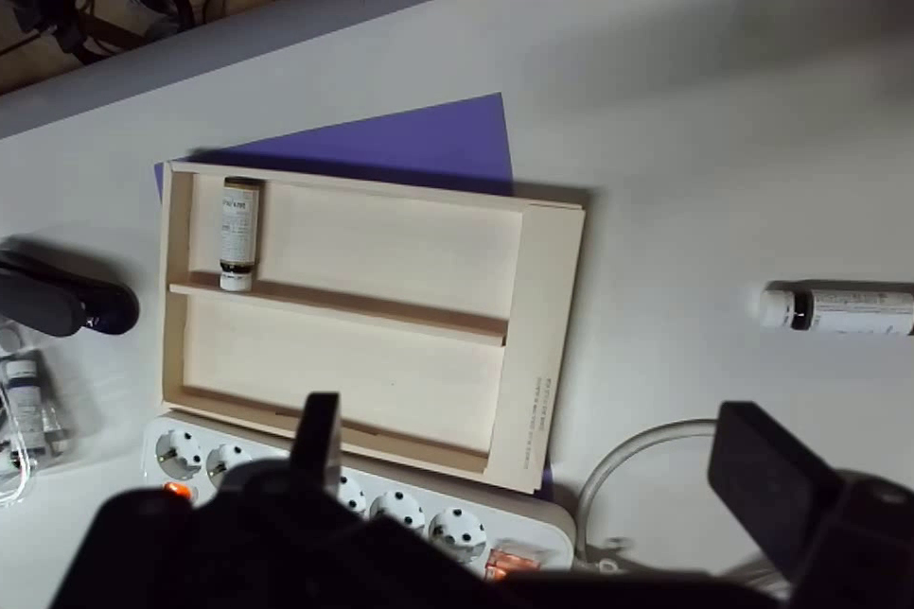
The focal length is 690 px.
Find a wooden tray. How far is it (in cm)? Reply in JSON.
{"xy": [402, 313], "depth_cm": 47.5}
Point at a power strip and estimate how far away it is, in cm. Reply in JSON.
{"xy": [469, 518], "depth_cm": 46.6}
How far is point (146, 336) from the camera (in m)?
0.543
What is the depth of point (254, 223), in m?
0.481
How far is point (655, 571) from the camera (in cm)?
46.6
